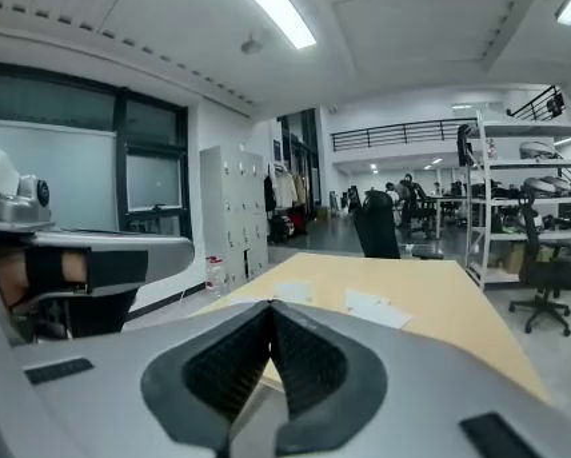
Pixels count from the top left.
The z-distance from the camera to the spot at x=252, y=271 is 272 centimeters.
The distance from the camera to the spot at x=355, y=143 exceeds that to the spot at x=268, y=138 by 67 centimeters.
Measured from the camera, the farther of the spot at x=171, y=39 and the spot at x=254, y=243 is the spot at x=254, y=243.
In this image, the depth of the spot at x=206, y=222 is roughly 237 centimeters.
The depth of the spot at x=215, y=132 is 248 centimeters.
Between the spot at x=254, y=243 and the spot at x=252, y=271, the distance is 38 centimeters.
